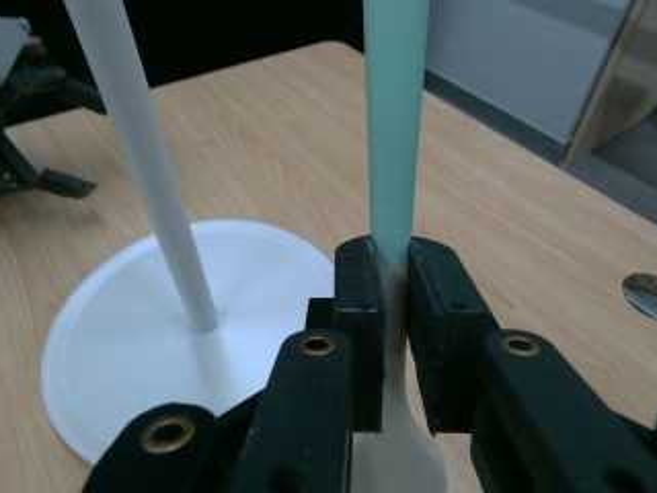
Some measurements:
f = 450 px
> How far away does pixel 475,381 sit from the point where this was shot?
Approximately 7.7 centimeters.
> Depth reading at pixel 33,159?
Approximately 46.0 centimeters.
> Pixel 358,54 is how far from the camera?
Approximately 64.3 centimeters.
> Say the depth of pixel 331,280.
Approximately 34.1 centimeters.
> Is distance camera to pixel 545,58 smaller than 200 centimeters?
Yes.
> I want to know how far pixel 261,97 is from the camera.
Approximately 55.0 centimeters.
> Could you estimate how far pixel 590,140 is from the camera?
Approximately 143.4 centimeters.
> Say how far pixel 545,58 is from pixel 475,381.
Approximately 154.9 centimeters.
